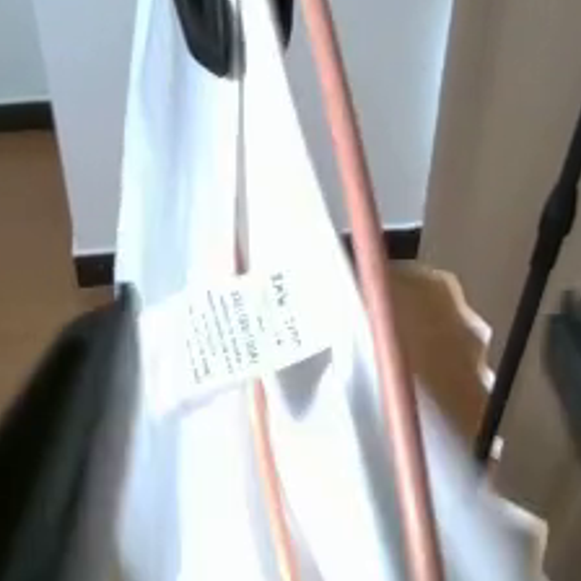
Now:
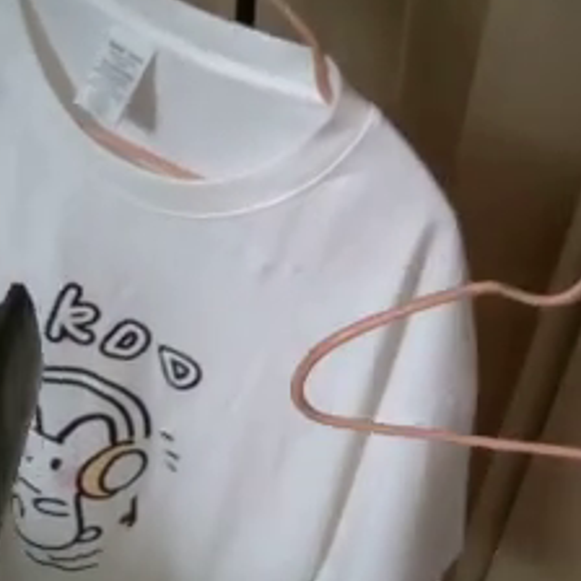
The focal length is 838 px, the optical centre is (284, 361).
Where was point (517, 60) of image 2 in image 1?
out of view
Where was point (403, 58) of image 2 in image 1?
out of view
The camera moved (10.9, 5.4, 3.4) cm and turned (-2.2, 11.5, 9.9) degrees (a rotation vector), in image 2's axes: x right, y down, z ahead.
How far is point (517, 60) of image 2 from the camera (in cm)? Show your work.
Same point in image 1: out of view, so can't triangulate
Estimated depth ~ 73.1 cm
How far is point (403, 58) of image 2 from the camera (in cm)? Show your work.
Same point in image 1: out of view, so can't triangulate
Estimated depth ~ 85.6 cm
